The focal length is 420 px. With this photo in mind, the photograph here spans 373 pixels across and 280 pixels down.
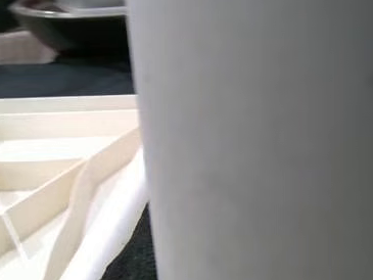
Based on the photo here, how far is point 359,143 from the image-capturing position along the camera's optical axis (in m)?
0.043

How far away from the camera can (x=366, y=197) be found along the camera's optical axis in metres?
0.045

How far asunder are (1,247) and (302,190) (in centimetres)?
26.7

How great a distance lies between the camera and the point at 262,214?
5.0 cm

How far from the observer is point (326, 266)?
1.97 inches

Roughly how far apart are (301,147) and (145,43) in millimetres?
24

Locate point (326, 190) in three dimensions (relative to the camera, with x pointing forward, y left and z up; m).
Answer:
(0.046, -0.016, -0.006)

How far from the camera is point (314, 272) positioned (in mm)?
51

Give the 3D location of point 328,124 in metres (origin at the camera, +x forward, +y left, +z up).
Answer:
(0.043, -0.015, 0.002)

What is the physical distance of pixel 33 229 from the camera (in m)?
0.288

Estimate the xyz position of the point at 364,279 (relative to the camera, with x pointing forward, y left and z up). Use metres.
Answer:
(0.050, -0.023, -0.018)

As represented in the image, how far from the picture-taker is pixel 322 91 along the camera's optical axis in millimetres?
42

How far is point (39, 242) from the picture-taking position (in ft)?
0.909

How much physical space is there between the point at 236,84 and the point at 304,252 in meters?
0.023

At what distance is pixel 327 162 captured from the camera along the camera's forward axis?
0.148 ft
